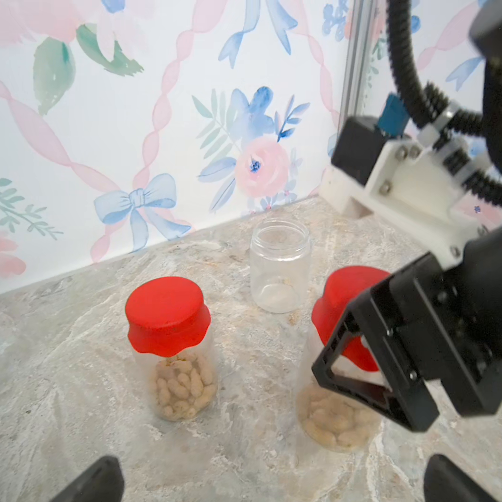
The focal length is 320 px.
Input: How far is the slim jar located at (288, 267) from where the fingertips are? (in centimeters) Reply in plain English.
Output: That's about 32.0 cm.
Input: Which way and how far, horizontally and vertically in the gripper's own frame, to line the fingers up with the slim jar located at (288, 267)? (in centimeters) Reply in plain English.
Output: The gripper should go 1.8 cm to the right and 7.4 cm down.
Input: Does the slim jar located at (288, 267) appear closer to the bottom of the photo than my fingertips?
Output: No.
